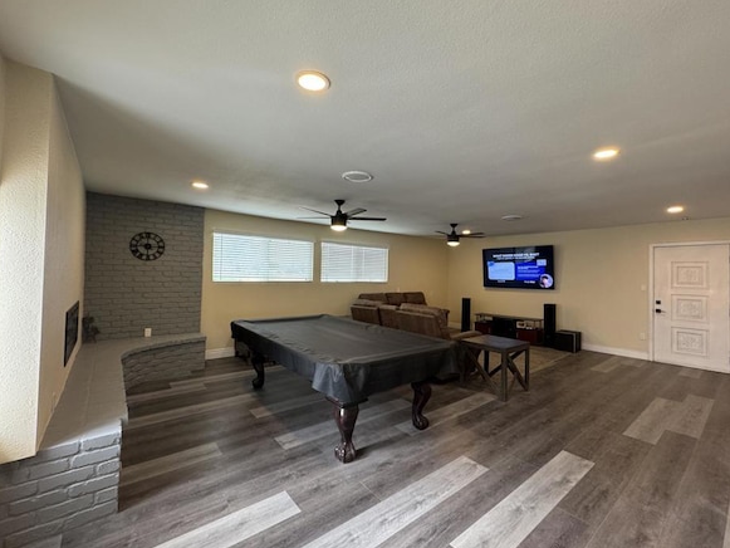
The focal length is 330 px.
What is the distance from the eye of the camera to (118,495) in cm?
215

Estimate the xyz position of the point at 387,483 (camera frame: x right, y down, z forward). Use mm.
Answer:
(162, 1430, 2276)

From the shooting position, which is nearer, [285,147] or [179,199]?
[285,147]

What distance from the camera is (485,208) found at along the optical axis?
453cm

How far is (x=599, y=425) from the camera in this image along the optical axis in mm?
3097

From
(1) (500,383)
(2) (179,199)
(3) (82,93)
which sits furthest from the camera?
(2) (179,199)

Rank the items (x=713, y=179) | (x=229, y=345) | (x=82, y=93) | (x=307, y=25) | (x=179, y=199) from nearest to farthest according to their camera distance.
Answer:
(x=307, y=25) < (x=82, y=93) < (x=713, y=179) < (x=179, y=199) < (x=229, y=345)

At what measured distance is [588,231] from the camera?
6252 millimetres

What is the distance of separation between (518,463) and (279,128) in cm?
300

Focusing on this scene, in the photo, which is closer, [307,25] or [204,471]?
[307,25]

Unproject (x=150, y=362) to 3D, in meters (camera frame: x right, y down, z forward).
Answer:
(-2.76, 1.14, 4.43)

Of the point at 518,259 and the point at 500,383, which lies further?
the point at 518,259

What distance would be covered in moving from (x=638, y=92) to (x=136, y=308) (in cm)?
577

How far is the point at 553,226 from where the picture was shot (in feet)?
19.7

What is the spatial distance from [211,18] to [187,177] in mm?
2564

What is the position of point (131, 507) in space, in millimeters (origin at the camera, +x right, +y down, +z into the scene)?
(-1396, 1398, 2072)

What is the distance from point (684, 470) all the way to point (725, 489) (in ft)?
0.77

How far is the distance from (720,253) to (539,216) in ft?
9.19

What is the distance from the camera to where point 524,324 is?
679 centimetres

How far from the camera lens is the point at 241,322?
4384 millimetres

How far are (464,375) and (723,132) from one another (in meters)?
3.44

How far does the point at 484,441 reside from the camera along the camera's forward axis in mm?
2818

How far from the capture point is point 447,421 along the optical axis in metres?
3.21
